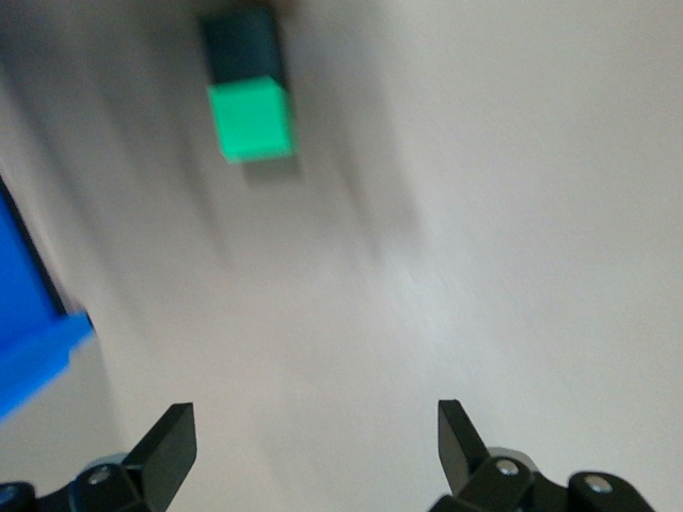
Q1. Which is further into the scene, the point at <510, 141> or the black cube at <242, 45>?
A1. point at <510, 141>

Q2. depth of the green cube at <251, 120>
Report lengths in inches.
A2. 7.9

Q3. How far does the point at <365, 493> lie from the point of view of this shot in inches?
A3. 12.3

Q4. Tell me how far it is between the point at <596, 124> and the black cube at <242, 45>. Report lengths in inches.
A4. 7.9

